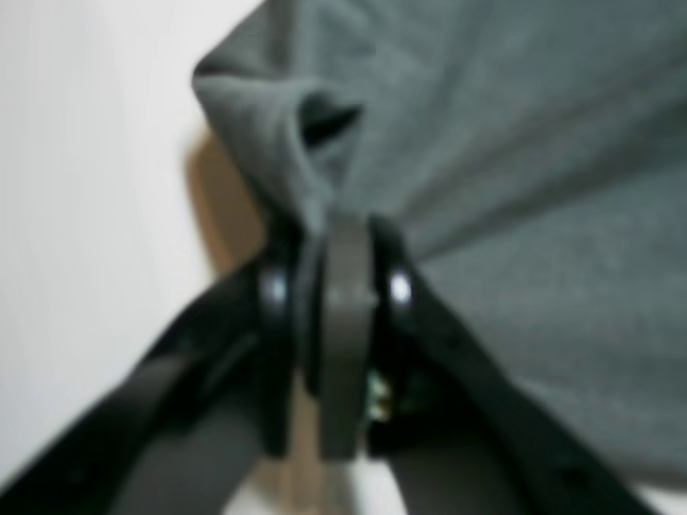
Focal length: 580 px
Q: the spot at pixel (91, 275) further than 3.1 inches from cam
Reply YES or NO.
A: YES
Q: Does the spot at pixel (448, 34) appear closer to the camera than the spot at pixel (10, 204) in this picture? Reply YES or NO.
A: YES
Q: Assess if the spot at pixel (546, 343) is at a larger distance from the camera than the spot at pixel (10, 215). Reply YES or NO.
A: NO
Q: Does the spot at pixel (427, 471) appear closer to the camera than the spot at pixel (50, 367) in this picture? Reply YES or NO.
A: YES
